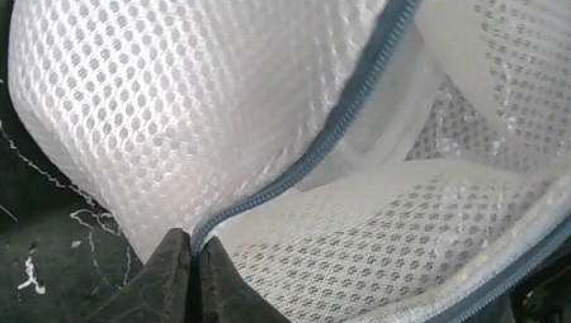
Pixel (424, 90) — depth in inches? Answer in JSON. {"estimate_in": 7.7}
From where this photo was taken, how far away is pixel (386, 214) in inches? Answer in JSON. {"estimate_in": 6.6}
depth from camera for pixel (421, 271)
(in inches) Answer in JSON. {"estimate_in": 6.4}
